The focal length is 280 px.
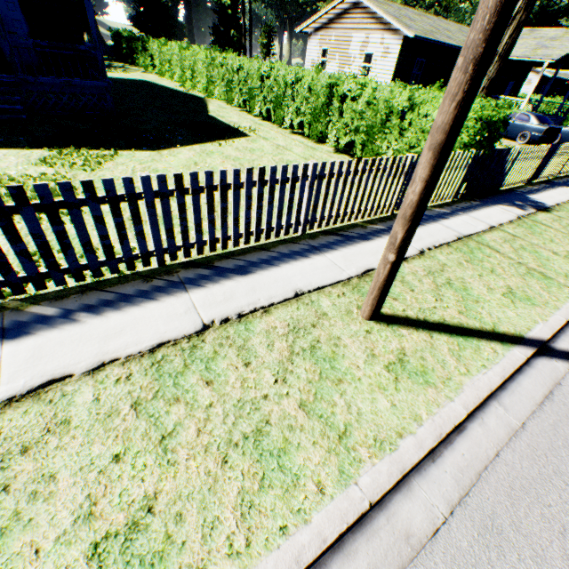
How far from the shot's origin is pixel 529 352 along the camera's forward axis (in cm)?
343

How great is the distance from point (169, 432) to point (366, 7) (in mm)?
27786

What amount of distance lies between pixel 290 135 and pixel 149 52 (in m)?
23.3

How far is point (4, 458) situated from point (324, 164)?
4848 mm

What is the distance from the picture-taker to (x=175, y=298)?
3.48m

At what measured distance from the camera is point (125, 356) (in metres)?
2.77

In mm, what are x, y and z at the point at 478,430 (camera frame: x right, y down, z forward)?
(1846, 1390, 2703)

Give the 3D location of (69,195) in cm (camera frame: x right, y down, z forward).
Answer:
(-225, -93, 298)

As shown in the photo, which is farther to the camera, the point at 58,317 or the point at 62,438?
the point at 58,317

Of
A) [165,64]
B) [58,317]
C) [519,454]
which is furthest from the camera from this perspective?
[165,64]

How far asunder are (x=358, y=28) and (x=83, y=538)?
2852 centimetres

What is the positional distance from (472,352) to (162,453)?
133 inches

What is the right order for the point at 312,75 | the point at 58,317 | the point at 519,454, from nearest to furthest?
the point at 519,454, the point at 58,317, the point at 312,75

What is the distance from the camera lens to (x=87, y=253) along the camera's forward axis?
340 cm

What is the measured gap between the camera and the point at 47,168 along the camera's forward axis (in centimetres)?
638

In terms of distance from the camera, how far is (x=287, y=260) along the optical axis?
14.5 ft

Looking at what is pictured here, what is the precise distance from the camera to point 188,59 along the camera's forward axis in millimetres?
18750

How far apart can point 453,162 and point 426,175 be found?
212 inches

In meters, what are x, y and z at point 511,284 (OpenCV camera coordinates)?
(3.66, -0.01, 4.59)

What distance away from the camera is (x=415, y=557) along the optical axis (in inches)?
76.3

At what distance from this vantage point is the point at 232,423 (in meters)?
2.38

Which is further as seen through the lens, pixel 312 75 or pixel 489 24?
pixel 312 75

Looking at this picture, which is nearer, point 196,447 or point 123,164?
point 196,447
